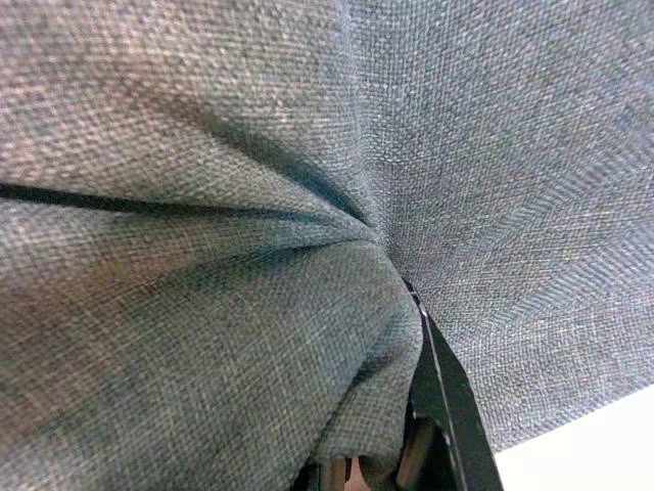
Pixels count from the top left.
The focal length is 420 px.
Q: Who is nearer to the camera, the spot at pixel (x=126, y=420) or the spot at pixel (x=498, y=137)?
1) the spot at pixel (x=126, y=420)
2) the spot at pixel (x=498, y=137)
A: 1) the spot at pixel (x=126, y=420)
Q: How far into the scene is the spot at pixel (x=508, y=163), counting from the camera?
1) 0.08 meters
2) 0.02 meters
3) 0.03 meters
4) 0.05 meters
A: 1) 0.08 meters
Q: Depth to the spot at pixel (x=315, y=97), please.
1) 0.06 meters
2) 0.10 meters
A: 1) 0.06 meters
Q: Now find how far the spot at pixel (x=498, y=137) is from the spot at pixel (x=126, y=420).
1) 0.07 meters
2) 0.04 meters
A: 1) 0.07 meters
